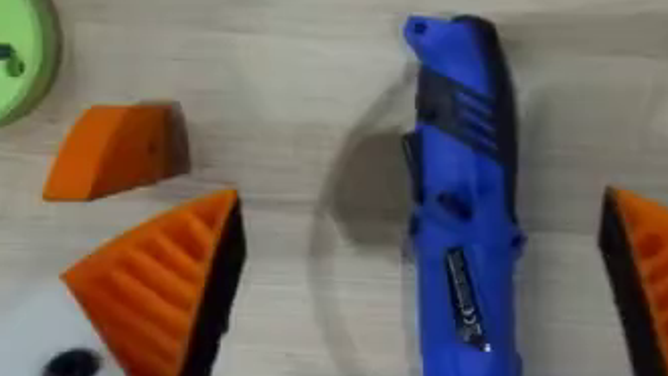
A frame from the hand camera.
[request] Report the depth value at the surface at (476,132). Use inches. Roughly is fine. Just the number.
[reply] 13
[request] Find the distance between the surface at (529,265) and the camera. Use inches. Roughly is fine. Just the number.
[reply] 15
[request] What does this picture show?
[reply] A close view from above of a few brightly coloured objects on a pale surface, with a robot or hand-held device's fingers at the sides.
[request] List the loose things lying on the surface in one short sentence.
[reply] There is a blue and black tool, an orange wedge-shaped block and part of a round green object.
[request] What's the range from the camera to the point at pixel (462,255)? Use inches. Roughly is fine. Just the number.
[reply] 13
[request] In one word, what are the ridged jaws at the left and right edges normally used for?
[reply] Gripping
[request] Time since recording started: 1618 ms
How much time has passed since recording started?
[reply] 1618 ms
